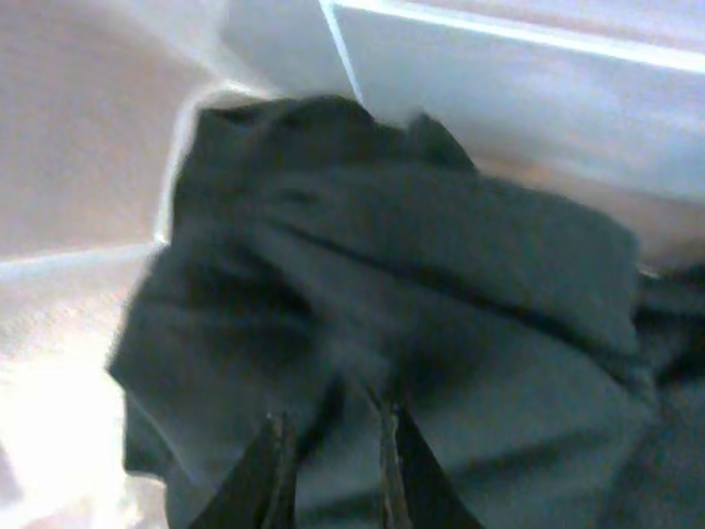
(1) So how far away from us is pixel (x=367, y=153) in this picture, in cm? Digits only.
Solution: 16.0
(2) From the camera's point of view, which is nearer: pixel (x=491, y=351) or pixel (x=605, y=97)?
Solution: pixel (x=491, y=351)
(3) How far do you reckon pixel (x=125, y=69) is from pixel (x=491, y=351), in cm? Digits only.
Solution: 18.9
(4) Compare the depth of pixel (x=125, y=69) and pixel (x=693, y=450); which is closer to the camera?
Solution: pixel (x=693, y=450)
